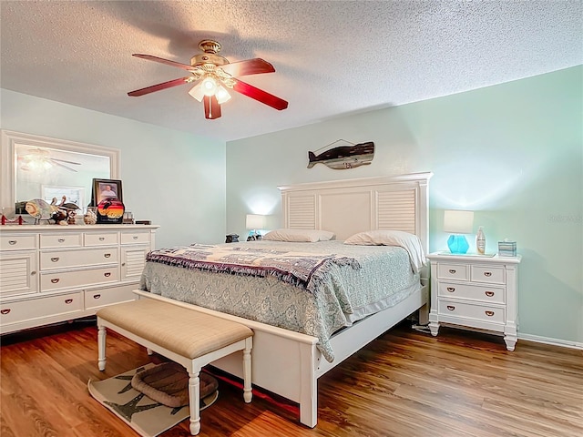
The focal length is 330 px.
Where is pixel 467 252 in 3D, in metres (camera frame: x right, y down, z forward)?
(1.76, 0.34, 3.26)

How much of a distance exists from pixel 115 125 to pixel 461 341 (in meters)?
4.56

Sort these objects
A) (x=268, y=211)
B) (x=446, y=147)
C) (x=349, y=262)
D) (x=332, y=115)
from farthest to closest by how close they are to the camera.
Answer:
(x=268, y=211) > (x=332, y=115) > (x=446, y=147) > (x=349, y=262)

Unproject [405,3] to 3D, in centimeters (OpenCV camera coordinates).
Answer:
(69, -129, 195)

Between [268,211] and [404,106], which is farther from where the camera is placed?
[268,211]

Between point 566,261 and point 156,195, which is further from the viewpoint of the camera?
point 156,195

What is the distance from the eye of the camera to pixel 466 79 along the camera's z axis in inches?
120

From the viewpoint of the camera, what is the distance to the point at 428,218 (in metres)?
3.51

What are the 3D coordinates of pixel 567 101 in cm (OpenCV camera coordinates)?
(241, -102, 284)

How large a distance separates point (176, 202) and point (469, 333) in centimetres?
403

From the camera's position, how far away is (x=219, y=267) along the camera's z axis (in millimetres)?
2266

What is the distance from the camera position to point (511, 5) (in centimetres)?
197

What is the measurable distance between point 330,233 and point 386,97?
5.50 ft

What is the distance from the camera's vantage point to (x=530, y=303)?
3014mm

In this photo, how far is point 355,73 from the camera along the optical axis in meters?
2.89

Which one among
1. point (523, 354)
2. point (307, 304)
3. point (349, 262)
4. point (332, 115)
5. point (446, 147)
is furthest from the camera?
point (332, 115)

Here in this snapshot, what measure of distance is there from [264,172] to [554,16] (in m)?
3.68

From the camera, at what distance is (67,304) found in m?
3.25

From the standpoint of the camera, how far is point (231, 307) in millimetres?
2174

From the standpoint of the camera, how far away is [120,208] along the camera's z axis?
12.5 ft

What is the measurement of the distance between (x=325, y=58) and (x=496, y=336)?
2953mm

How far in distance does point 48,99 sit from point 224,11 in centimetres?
269

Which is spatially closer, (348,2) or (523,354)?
(348,2)
